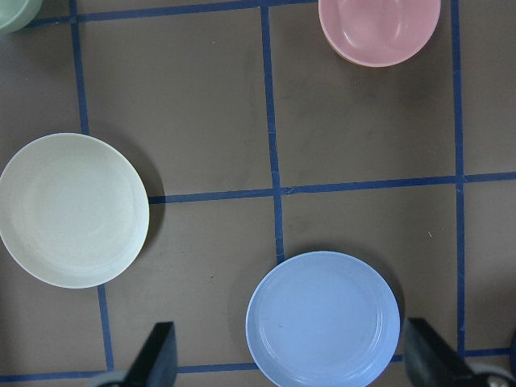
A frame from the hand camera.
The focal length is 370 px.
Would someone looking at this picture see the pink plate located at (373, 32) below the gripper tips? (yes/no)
no

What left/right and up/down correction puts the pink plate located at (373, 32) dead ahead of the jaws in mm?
130 millimeters to the right and 231 millimeters up

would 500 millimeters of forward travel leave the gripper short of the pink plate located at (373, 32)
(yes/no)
no

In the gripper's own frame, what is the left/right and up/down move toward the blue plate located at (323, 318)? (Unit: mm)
74 millimeters to the right and 145 millimeters down

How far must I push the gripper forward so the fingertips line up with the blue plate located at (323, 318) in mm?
338 millimeters

